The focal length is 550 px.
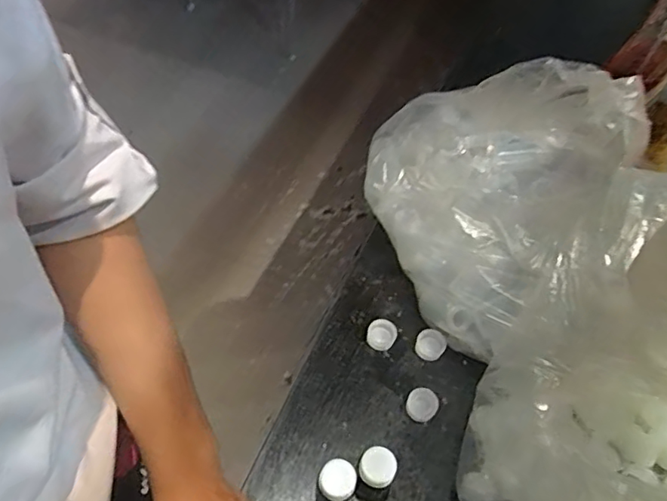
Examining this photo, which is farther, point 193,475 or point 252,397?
point 252,397

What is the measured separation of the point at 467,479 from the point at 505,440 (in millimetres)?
41

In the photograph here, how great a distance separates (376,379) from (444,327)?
0.08 metres

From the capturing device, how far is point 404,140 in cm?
53.7

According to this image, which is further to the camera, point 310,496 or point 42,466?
point 310,496

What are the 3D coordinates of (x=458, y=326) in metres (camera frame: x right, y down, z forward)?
(0.107, 0.065, 0.468)

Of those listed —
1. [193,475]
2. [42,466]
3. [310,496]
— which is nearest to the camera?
[42,466]

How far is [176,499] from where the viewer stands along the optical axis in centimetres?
36.1

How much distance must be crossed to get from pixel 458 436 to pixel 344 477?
4.56 inches

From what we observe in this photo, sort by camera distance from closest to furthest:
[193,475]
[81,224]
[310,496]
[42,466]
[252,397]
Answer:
1. [42,466]
2. [81,224]
3. [193,475]
4. [310,496]
5. [252,397]

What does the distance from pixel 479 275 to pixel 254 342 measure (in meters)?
1.01

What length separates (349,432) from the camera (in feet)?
1.49

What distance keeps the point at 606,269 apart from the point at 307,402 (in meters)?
0.28

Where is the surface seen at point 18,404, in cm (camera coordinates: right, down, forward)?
(-15.2, 7.4, 26.4)

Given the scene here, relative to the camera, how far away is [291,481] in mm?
433

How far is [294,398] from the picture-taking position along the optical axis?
47.0 centimetres

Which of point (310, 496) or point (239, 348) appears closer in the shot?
point (310, 496)

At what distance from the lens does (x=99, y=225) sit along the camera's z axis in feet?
1.13

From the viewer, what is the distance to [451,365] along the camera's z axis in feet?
1.60

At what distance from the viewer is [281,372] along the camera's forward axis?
135.5 cm

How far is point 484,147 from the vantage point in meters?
0.57

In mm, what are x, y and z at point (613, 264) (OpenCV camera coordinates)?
(141, 7, 275)

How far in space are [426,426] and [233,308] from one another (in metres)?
1.04
